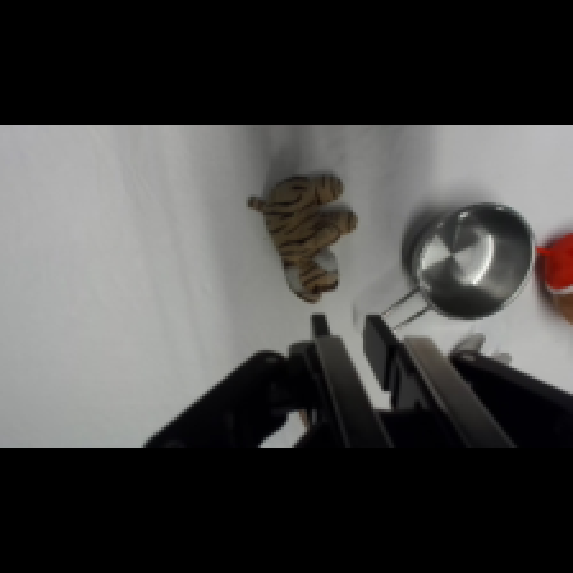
From where the camera sits, does point <341, 300> lie nearer than point <131, 180>?
[a] No
[b] Yes
Answer:
a
From point <131, 180>, how far is point <300, 292>?
[a] 9.0 inches
[b] 1.7 inches
[c] 5.1 inches
[d] 2.9 inches
Answer:
a
ok so point <170, 356> and point <282, 175>, which one is further away from the camera in this shot
[a] point <282, 175>
[b] point <170, 356>
Answer:
b
Find the depth of point <433, 213>.
[a] 15.0 inches
[b] 31.5 inches
[c] 10.3 inches
[d] 21.7 inches
Answer:
a
how far is it point <170, 356> to point <93, 274>
[a] 23.7 inches
[b] 11.4 inches
[c] 5.5 inches
Answer:
c
Guess how far point <93, 274> is from the lens.
[a] 9.4 inches
[b] 3.7 inches
[c] 14.9 inches
[d] 5.9 inches
Answer:
c
How distant is point <341, 300> from point <433, 213>?
[a] 6.1 inches
[b] 10.0 inches
[c] 3.8 inches
Answer:
a
Camera-to-point <300, 292> range?
[a] 13.6 inches
[b] 3.1 inches
[c] 8.3 inches
[d] 5.0 inches
Answer:
a
